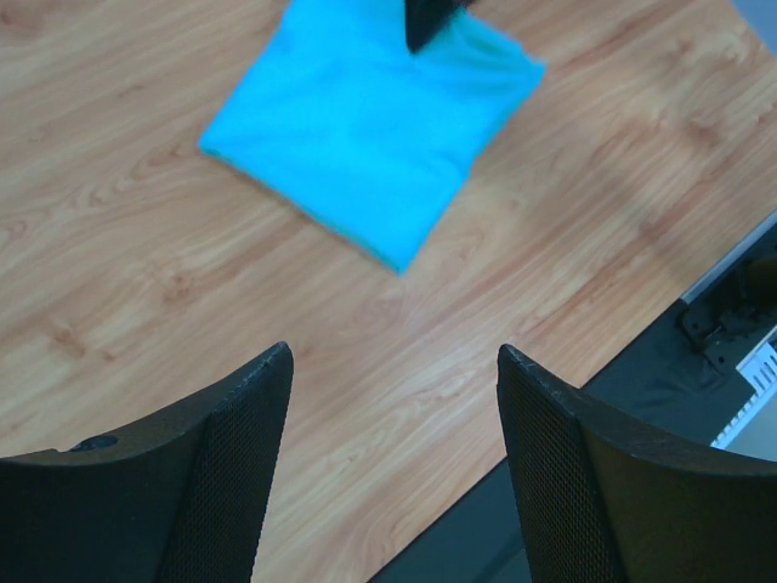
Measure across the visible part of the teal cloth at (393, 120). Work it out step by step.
Actual span: about 21.4 cm
Endpoints: (273, 39), (468, 170)
Span in pixels = sqrt((468 - 273)^2 + (170 - 39)^2) = 235 px
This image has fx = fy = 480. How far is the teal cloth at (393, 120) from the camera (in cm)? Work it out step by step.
Distance from the camera = focal length * actual span / span in pixels = 480 * 21.4 / 235 = 43.7 cm
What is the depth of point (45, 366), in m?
0.349
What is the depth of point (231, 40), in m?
0.429
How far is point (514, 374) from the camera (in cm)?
12.9
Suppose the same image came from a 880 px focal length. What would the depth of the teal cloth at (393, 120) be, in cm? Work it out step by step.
Distance from the camera = focal length * actual span / span in pixels = 880 * 21.4 / 235 = 80.1 cm
